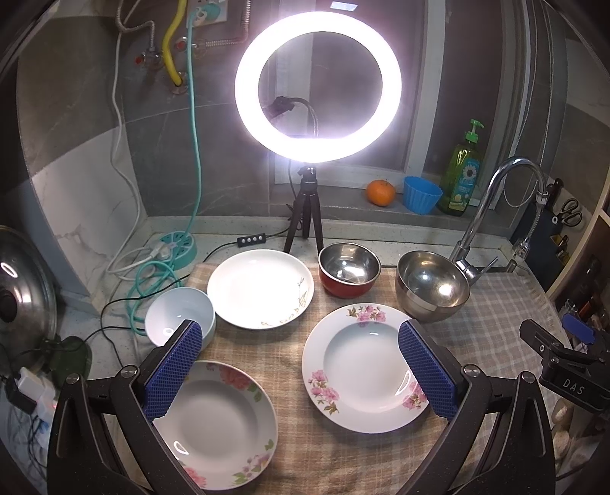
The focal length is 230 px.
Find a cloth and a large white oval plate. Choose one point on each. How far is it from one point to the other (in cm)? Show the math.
Cloth: at (492, 315), depth ~ 36.9 cm
Large white oval plate: at (259, 289), depth ~ 41.1 cm
Gap across the image ~ 49.5 cm
Depth gap = 41.1 - 36.9 = 4.2 cm
Total distance = sqrt(gap across the image**2 + depth gap**2) = sqrt(49.5**2 + 4.2**2) = 49.7 cm
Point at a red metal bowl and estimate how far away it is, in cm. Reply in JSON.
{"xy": [348, 269], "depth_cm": 43.8}
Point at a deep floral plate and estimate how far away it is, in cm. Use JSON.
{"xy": [358, 379], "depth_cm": 28.8}
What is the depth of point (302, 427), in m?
0.238
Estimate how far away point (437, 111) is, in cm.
48.0
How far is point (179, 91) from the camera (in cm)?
35.4
